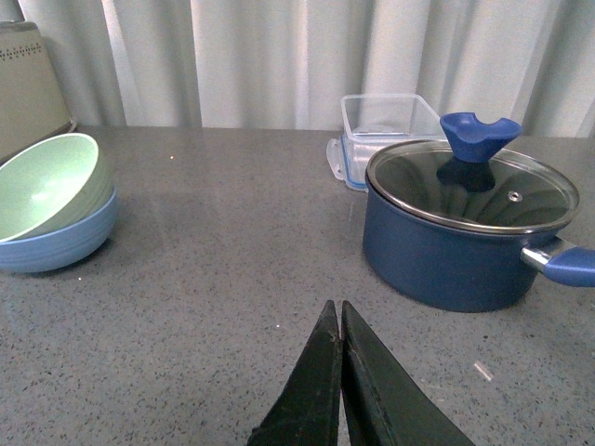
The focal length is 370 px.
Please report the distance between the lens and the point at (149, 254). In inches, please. 14.8
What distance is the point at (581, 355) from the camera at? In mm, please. 275
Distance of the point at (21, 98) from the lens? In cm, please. 56.1
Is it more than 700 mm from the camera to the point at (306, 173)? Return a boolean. False
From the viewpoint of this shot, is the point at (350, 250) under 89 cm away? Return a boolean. True
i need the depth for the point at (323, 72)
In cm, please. 64.0
